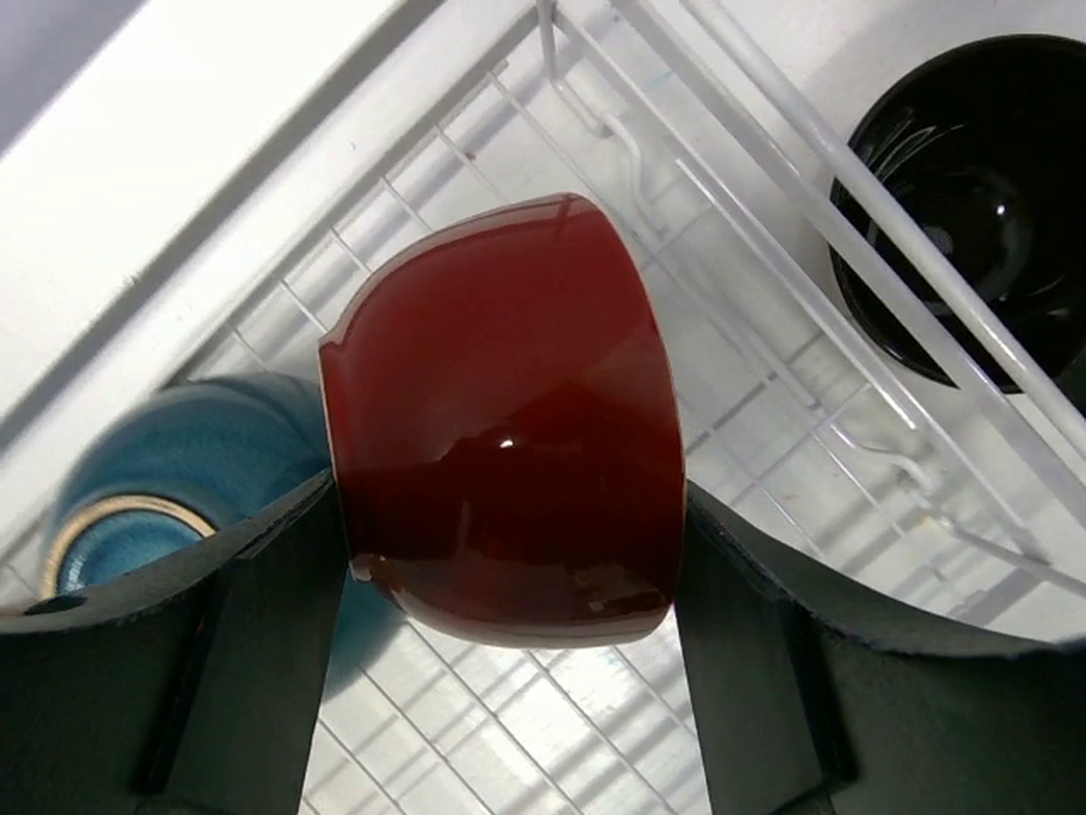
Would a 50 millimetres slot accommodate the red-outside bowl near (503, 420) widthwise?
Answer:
no
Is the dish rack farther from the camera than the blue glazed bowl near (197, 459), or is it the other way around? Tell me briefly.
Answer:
Farther: the dish rack
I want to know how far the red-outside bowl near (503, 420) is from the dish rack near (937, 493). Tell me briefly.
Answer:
roughly 233 millimetres
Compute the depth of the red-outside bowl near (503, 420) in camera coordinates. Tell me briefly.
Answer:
Maybe 120 millimetres.
